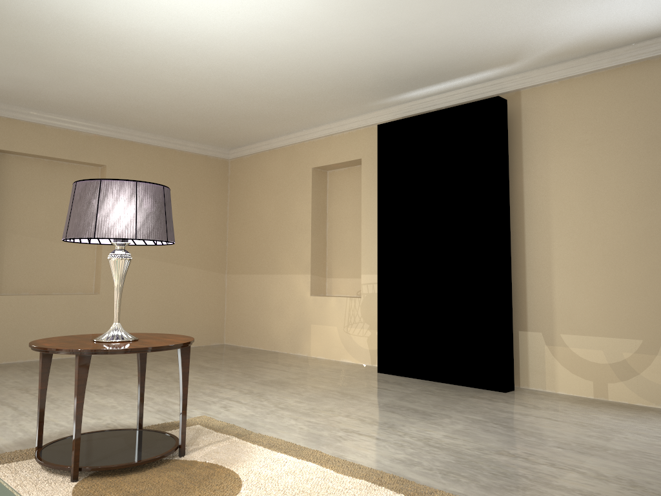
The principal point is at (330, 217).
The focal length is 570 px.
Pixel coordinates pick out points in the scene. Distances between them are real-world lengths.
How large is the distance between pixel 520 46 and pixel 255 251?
3785 mm

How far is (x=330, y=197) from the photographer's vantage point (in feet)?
20.0

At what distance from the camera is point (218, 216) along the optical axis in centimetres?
691

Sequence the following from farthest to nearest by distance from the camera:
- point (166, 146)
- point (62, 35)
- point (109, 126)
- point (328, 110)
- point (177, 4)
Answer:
point (166, 146)
point (109, 126)
point (328, 110)
point (62, 35)
point (177, 4)

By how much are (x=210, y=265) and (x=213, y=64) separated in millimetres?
3094

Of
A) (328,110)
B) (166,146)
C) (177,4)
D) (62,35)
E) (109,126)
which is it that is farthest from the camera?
(166,146)

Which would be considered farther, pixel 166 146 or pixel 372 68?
pixel 166 146

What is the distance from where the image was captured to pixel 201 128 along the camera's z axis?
607 cm

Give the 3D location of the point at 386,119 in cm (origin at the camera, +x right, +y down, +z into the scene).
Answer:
(52, -91, 528)

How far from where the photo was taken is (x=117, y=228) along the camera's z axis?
7.68 feet

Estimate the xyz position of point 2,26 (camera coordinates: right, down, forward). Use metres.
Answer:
(-2.10, -1.22, 3.65)

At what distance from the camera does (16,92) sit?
16.2 feet

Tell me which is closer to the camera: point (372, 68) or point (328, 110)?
point (372, 68)

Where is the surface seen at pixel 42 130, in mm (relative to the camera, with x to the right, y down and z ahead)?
(-2788, -845, 5543)

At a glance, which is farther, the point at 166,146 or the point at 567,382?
the point at 166,146

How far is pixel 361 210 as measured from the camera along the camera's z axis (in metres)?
5.78

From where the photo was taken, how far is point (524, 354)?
13.8ft

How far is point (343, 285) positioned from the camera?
5871 millimetres

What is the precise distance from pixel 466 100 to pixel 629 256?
1752mm

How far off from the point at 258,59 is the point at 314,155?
6.37 feet

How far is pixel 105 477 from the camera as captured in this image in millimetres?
2204

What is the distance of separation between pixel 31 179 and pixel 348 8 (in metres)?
3.85

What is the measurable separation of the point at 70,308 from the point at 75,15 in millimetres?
3165
